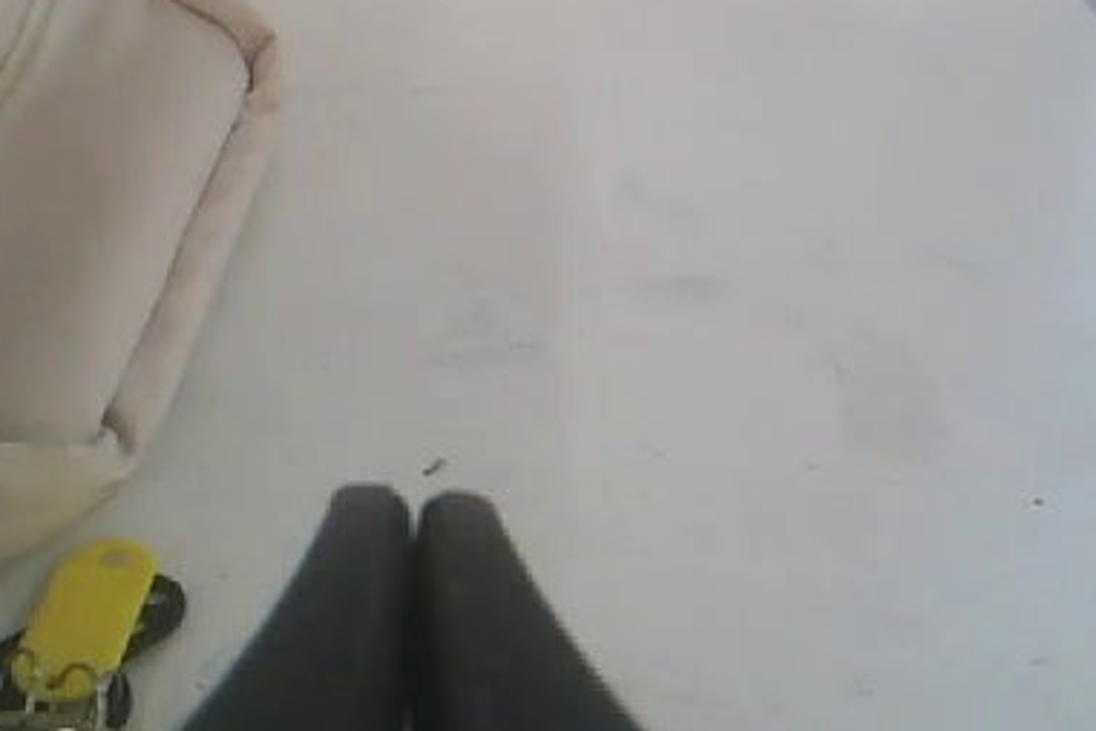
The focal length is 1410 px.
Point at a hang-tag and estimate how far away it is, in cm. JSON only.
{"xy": [87, 614], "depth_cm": 29.6}
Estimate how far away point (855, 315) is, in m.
0.41
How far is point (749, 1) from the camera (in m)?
0.57
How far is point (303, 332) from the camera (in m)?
0.39
